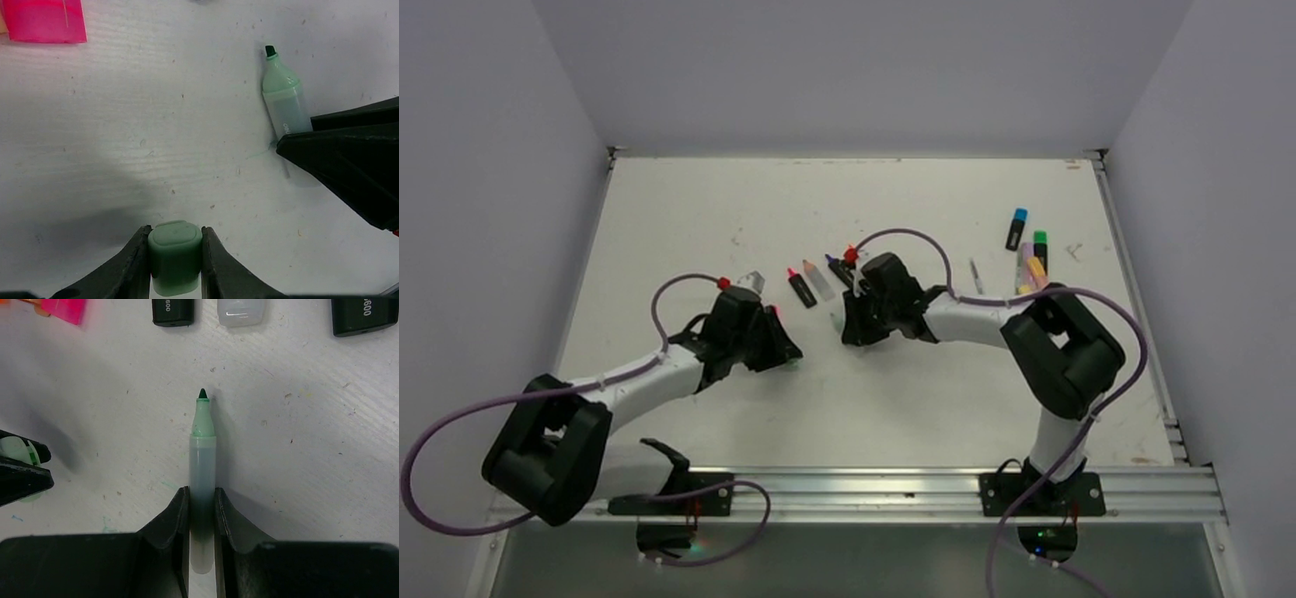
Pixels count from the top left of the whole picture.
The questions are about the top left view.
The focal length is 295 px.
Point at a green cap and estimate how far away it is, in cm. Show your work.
Pixel: (174, 254)
Edges: (175, 220), (175, 295)
Span in pixels = 295 - 220 = 75 px
Actual span ≈ 3.3 cm
Depth = focal length × actual span / span in pixels = 295 × 3.3 / 75 = 13.0 cm
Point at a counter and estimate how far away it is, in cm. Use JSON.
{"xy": [103, 150], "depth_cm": 14.3}
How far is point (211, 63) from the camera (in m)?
0.161
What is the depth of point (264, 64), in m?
0.182
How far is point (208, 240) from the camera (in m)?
0.122
